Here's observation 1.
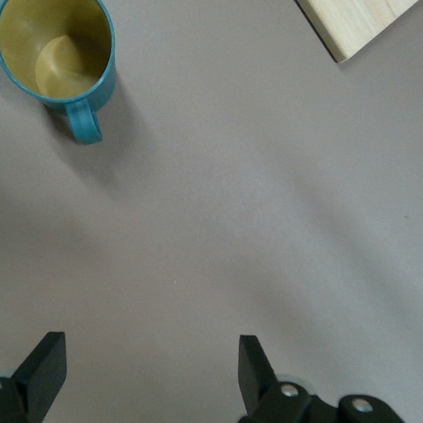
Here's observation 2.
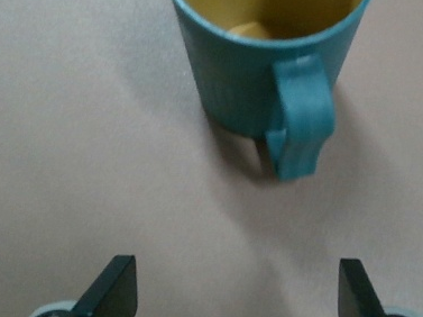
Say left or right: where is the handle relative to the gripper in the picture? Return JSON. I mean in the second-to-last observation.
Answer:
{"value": "left"}
